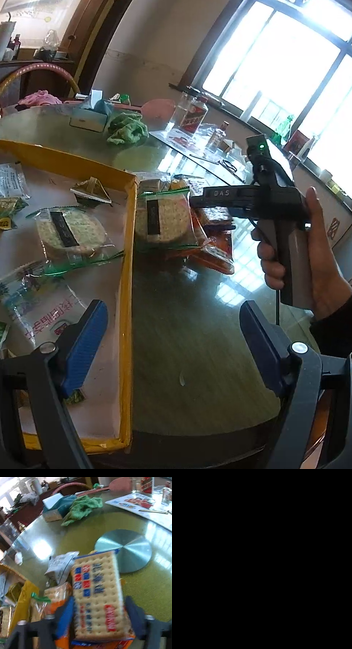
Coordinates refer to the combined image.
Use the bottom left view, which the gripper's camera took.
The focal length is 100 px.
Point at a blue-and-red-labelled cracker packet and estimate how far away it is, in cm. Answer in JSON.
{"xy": [98, 589], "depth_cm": 11.0}
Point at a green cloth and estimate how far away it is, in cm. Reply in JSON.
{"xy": [82, 508], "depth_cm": 26.3}
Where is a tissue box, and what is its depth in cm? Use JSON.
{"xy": [53, 509], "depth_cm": 26.3}
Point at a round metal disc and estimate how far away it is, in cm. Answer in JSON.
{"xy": [122, 550], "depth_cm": 19.0}
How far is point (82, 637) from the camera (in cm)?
9.0
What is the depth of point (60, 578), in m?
0.15
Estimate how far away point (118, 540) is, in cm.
20.5
